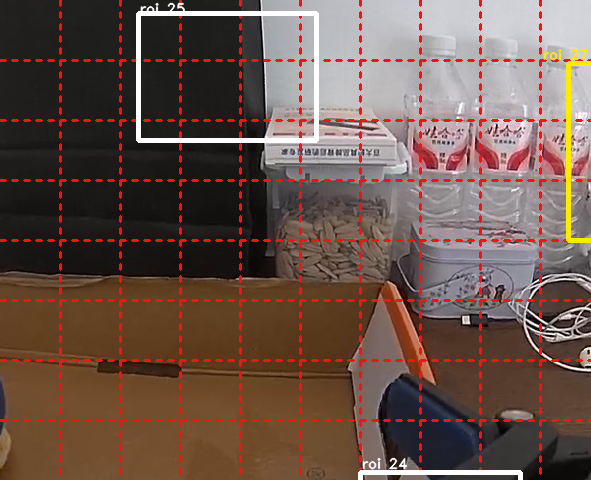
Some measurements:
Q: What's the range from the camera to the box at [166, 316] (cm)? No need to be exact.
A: 38
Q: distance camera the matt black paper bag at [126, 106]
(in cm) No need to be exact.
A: 49
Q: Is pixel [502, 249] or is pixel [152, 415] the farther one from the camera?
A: pixel [502, 249]
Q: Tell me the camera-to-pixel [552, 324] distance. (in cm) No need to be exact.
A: 47
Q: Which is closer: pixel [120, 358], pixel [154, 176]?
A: pixel [120, 358]
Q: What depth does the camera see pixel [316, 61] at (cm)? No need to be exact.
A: 57
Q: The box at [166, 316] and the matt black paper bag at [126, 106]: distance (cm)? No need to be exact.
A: 20
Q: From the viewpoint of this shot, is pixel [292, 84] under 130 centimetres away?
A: yes
